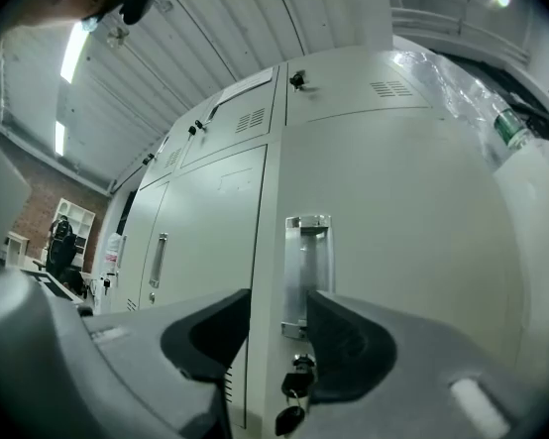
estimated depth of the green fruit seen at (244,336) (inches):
No green fruit visible
handle position in the image:
(305,268)
locker doors position in the image:
(394,259)
Euclidean distance point (393,290) to point (162,116) (inches):
103.2
